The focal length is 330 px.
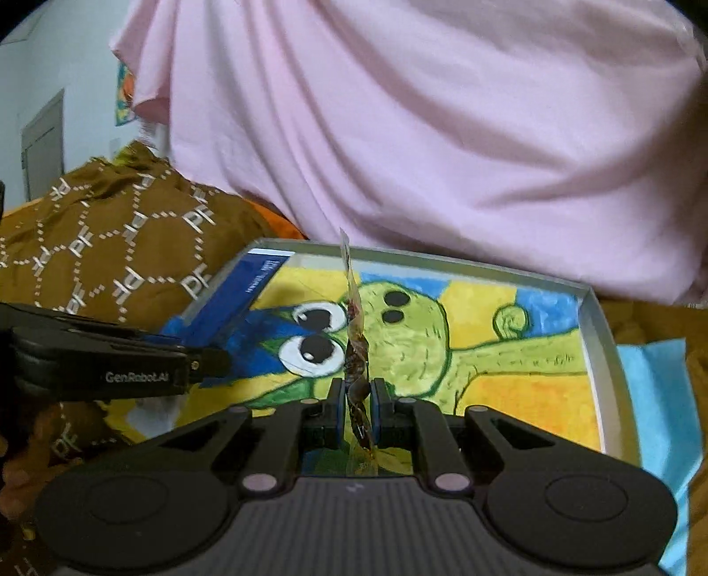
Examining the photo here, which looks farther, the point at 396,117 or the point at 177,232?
the point at 396,117

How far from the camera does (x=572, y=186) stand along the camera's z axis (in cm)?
26.4

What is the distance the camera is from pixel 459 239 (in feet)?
1.003

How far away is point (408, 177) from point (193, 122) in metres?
0.328

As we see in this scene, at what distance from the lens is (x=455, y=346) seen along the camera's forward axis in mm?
259

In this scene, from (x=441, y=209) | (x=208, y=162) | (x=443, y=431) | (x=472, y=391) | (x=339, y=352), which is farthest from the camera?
(x=208, y=162)

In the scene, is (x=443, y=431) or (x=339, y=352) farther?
(x=339, y=352)

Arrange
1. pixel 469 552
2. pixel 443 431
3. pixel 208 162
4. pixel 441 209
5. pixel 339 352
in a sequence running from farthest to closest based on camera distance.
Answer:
pixel 208 162 > pixel 441 209 > pixel 339 352 > pixel 443 431 > pixel 469 552

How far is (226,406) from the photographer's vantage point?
0.749ft

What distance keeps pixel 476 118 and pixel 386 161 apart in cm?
10.6

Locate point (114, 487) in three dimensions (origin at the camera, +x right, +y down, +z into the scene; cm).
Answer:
(-4.6, 3.4, 4.3)

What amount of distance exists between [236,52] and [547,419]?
504 mm

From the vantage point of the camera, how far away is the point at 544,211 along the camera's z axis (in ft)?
0.935

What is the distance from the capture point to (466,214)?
0.993 feet

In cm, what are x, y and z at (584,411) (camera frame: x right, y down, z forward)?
(17.1, 7.8, 19.5)

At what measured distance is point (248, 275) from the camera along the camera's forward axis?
0.241m

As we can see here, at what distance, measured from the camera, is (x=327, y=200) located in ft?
1.190

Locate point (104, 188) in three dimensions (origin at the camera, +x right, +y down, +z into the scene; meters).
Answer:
(-0.304, -0.145, 0.289)

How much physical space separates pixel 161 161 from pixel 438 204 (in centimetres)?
37.8

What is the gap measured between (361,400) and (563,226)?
0.927ft

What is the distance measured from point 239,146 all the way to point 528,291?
38.6cm

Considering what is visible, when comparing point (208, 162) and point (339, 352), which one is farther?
point (208, 162)

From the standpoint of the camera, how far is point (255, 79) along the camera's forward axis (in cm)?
30.7
